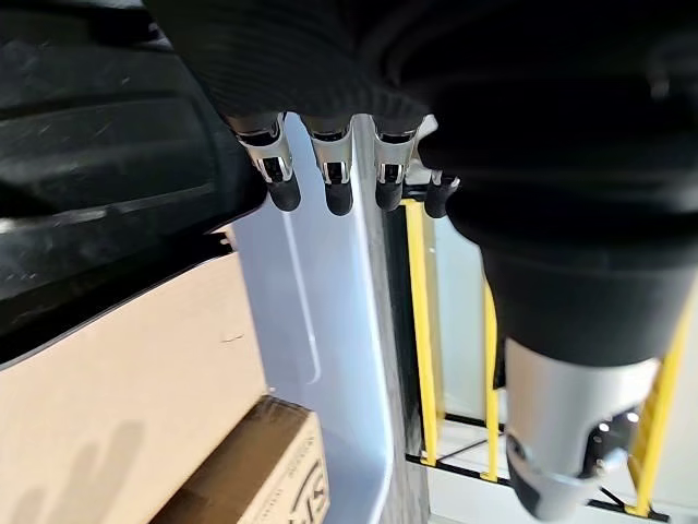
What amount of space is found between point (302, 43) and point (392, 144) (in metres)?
0.090

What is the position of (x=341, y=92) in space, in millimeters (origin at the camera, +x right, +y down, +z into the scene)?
(-3, -42, 76)

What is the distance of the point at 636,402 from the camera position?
0.214 ft

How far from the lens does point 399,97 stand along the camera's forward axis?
0.072m

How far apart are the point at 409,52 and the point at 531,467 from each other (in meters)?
0.082

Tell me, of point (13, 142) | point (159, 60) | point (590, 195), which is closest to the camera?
point (590, 195)

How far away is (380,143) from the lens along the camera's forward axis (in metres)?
0.151

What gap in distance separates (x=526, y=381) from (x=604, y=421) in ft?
0.051

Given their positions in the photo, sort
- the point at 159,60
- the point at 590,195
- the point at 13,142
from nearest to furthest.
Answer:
the point at 590,195 < the point at 13,142 < the point at 159,60

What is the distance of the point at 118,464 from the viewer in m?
0.197

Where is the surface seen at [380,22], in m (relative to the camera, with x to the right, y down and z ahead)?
(0.004, -0.041, 0.054)

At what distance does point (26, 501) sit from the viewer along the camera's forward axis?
154mm

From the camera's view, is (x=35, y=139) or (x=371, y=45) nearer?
(x=371, y=45)

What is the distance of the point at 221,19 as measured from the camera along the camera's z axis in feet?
0.203

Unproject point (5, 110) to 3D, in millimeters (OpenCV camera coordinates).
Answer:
(-137, -67, 131)

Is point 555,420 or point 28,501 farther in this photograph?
point 28,501

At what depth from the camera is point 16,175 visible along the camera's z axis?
13.6cm

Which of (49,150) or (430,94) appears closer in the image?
(430,94)

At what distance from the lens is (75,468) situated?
0.572ft

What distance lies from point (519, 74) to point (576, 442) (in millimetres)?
66

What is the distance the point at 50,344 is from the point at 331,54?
17.8 centimetres

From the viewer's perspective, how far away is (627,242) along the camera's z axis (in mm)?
50
